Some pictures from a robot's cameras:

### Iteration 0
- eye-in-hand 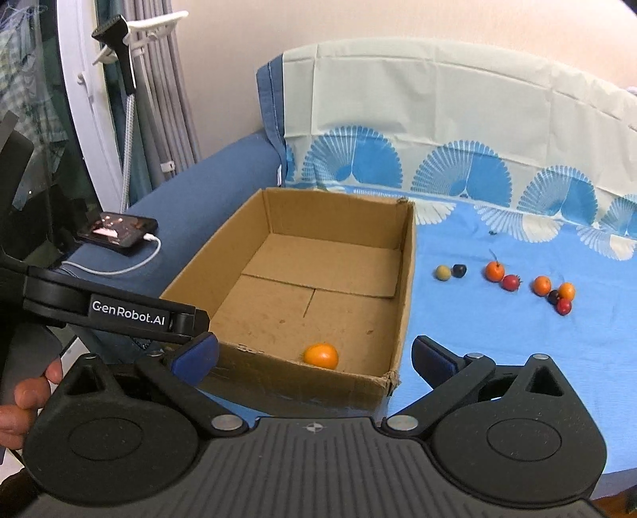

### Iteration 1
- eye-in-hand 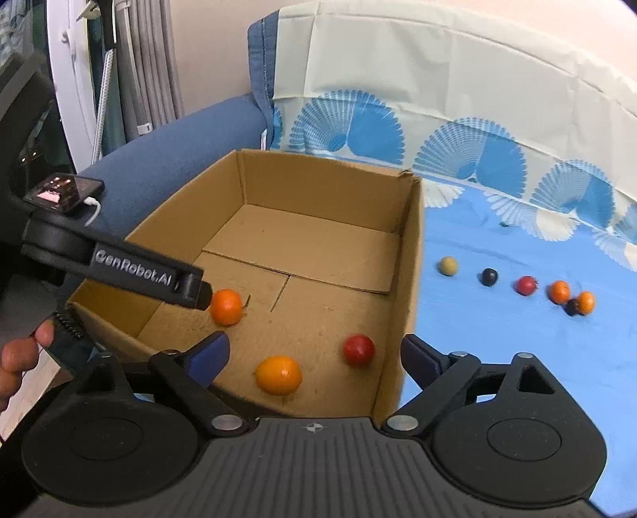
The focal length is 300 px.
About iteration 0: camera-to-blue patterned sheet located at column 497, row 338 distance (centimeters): 38.6

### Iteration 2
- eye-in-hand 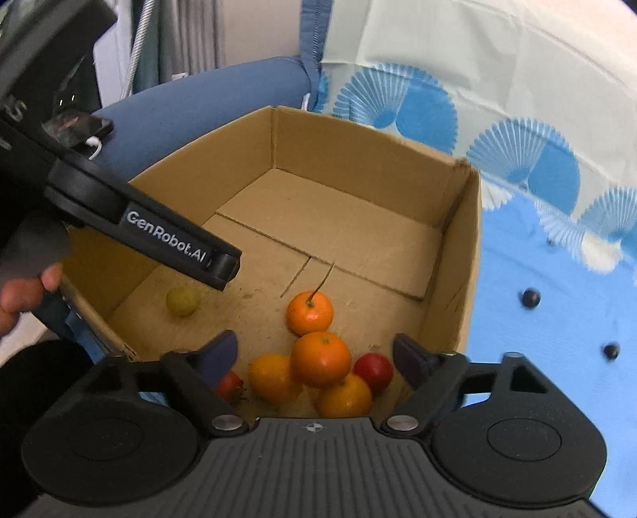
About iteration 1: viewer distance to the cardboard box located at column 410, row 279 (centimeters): 24.3
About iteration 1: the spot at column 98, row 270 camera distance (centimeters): 9.8
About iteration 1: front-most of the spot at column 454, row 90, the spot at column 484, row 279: spot at column 484, row 279
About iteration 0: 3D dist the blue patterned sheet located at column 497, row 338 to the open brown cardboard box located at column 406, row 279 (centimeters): 19.6
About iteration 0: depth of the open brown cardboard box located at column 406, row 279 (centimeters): 35.3
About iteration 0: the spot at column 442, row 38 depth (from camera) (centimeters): 58.9
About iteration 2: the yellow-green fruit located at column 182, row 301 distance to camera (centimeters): 24.0
